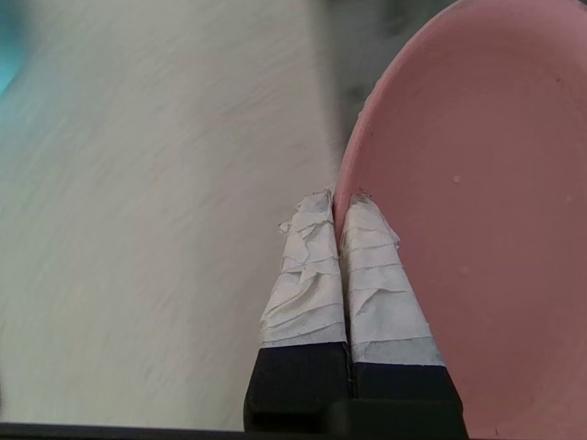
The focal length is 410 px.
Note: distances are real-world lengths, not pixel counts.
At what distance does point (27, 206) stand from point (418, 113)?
0.263 m

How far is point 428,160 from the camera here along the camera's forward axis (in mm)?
159

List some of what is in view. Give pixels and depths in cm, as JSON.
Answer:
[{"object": "plate", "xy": [523, 214], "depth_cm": 18.2}]

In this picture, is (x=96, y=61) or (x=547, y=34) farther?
(x=96, y=61)

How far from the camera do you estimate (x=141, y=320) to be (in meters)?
0.291

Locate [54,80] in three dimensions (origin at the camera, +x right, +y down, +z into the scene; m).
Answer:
(-0.157, -0.092, 0.270)

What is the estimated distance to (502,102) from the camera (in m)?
0.168

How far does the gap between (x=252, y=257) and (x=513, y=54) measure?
0.627 feet

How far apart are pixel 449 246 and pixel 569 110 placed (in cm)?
8.3

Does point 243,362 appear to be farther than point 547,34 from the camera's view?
Yes

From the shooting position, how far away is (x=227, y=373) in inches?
11.80

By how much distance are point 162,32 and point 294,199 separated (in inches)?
5.44

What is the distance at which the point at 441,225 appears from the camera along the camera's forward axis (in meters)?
0.166

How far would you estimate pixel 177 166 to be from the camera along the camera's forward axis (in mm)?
277

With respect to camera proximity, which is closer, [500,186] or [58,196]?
[500,186]

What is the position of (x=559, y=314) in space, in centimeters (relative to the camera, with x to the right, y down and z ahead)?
(12.4, 4.4, 19.1)

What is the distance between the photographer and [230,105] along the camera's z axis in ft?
0.902

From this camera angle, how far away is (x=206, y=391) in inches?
11.88
